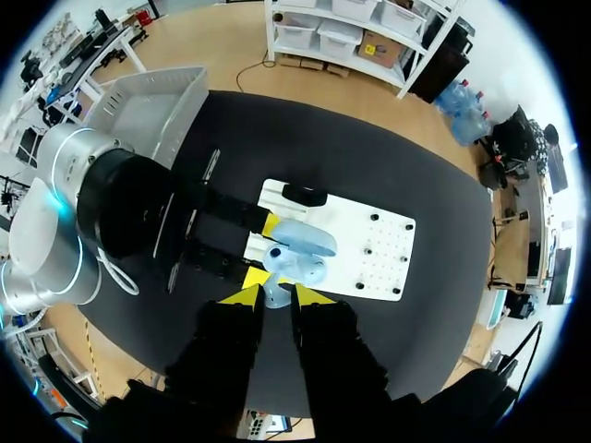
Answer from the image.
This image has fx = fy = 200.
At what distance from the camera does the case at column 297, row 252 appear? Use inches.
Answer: The case at column 297, row 252 lies at roughly 5.5 inches from the camera.
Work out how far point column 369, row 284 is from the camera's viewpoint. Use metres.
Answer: The camera is separated from point column 369, row 284 by 0.300 metres.
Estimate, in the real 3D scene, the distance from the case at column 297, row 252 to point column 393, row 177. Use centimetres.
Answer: The real-world distance between the case at column 297, row 252 and point column 393, row 177 is approximately 30.4 centimetres.
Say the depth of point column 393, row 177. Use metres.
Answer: From the viewpoint of this photo, point column 393, row 177 is 0.338 metres away.
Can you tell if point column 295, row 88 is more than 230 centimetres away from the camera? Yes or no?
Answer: no
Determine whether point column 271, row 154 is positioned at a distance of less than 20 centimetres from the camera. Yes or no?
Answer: no
